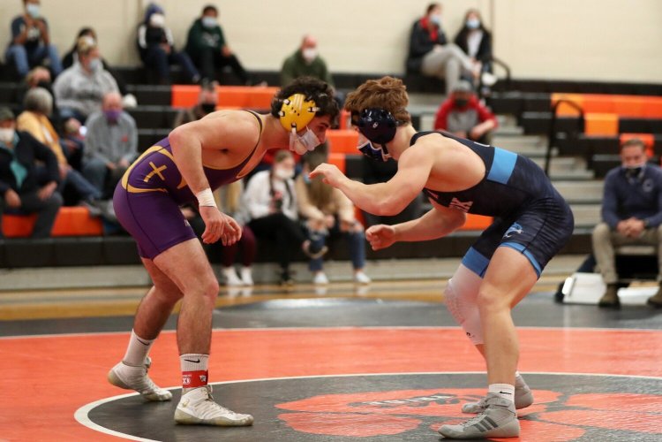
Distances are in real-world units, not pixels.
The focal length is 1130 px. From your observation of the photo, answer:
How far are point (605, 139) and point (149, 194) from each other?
35.7 ft

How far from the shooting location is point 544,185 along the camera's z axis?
14.6ft

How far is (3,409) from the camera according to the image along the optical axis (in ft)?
15.3

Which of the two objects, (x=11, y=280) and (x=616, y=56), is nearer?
(x=11, y=280)

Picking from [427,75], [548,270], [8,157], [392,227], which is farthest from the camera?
[427,75]

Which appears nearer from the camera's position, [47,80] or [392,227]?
[392,227]

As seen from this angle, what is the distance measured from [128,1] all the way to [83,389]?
9.95 meters

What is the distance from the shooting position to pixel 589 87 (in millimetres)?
16469

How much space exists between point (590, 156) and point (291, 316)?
7.39m

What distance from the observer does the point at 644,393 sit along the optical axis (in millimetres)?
4863

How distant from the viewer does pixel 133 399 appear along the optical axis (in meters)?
5.00

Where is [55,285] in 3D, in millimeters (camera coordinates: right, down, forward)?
(-2598, 611, 10648)

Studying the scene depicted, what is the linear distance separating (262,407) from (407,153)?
1233 millimetres

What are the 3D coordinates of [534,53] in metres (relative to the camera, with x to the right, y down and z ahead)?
(3.08, -2.53, 17.09)

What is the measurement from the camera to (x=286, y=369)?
5.75 meters

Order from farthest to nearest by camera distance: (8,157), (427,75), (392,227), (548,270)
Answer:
(427,75) > (548,270) > (8,157) > (392,227)

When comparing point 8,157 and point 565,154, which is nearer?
point 8,157

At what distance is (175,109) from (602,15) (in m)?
7.91

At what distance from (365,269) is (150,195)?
7.19 m

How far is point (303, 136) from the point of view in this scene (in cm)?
475

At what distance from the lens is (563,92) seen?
1623 cm

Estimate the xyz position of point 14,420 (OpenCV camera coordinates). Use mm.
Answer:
(-1239, 779, 4426)

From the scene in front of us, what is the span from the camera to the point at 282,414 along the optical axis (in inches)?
176
